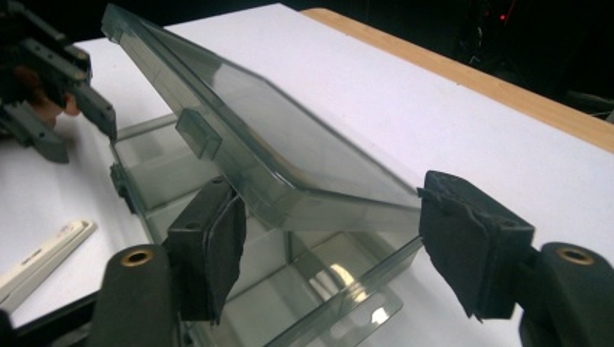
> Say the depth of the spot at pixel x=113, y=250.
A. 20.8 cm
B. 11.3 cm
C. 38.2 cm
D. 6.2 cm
A
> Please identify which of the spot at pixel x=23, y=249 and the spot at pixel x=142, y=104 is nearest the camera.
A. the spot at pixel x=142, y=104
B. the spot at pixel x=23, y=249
B
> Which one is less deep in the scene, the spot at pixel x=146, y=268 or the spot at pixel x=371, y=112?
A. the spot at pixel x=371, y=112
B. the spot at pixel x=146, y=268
B
